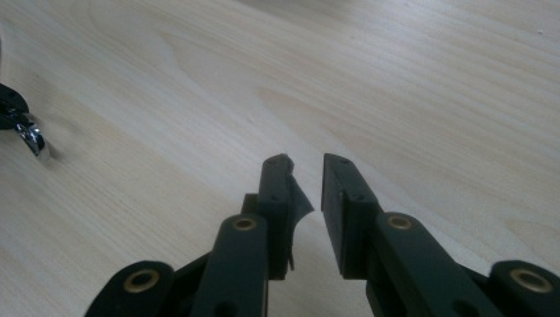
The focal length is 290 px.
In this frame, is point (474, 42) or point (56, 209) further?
point (474, 42)

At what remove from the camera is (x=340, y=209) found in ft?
0.261

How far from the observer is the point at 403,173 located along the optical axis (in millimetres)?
145

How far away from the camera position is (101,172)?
15.3 cm

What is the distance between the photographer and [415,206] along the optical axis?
0.138 m

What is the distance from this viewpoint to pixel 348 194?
0.252 ft

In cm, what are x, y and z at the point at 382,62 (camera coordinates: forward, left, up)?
(17.2, -6.3, 5.8)

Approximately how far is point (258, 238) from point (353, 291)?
8.0 centimetres

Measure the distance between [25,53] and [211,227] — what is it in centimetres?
17.7

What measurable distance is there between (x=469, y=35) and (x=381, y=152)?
103 millimetres

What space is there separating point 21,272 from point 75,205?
3.6 cm

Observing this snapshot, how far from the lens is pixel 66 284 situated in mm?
131

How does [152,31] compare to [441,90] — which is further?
[152,31]

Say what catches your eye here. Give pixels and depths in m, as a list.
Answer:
- shiny clip (33, 140): 0.157 m

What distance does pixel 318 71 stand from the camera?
17.2 centimetres

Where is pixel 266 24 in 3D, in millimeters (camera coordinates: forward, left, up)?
(189, 8, 89)

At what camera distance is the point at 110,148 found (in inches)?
6.22

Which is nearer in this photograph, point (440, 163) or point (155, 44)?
point (440, 163)
